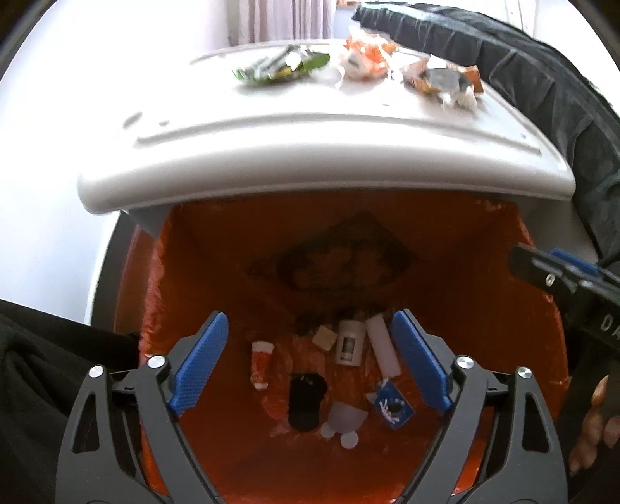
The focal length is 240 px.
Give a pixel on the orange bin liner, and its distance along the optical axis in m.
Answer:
(202, 264), 0.215 m

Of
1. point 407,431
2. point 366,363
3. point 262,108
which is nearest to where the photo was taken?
point 262,108

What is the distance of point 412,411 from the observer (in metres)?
0.303

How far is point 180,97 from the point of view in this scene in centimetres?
22.0

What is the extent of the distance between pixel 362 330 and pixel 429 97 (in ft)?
1.237

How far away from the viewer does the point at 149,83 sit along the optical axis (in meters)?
0.272

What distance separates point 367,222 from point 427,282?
199 mm

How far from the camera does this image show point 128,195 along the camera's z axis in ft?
0.467

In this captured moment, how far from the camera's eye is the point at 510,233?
197 mm

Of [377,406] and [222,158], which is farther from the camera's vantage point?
[377,406]

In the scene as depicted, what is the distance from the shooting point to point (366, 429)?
12.07 inches

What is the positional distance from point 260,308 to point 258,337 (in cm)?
7.3

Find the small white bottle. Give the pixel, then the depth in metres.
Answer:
(351, 343), 0.382 metres

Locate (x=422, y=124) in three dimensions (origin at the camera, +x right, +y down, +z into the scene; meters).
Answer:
(0.101, -0.118, 0.180)

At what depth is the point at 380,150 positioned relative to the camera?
0.482 ft

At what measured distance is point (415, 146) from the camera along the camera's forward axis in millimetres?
149

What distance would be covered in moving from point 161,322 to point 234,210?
0.355 ft

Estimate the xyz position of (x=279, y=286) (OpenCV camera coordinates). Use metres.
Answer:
(-0.042, 0.045, 0.315)

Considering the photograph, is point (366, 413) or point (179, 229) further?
point (366, 413)
